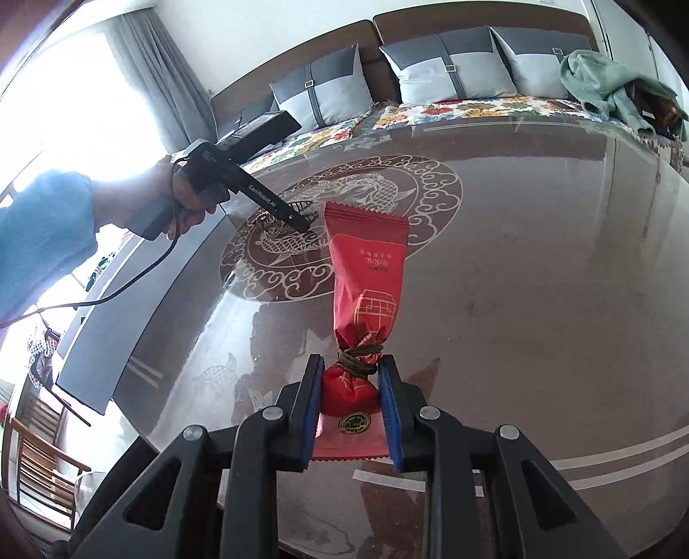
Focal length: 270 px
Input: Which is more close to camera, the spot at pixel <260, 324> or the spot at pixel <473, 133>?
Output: Closer: the spot at pixel <260, 324>
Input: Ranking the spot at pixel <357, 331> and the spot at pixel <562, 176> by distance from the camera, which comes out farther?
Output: The spot at pixel <562, 176> is more distant.
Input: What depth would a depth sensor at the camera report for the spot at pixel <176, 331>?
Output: Roughly 11.9 inches.
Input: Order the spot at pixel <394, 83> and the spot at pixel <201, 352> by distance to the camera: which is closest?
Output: Looks like the spot at pixel <201, 352>.
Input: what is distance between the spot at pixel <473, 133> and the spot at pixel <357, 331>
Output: They're about 18.9 inches apart.
